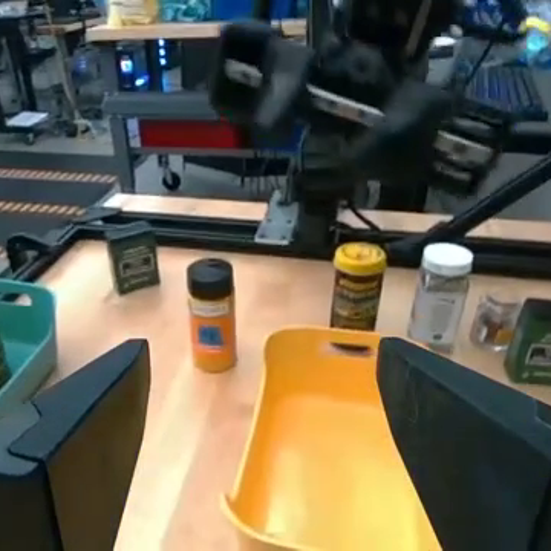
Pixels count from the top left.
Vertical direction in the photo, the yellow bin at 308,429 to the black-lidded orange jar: up.
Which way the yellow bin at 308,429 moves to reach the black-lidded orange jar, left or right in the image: left.
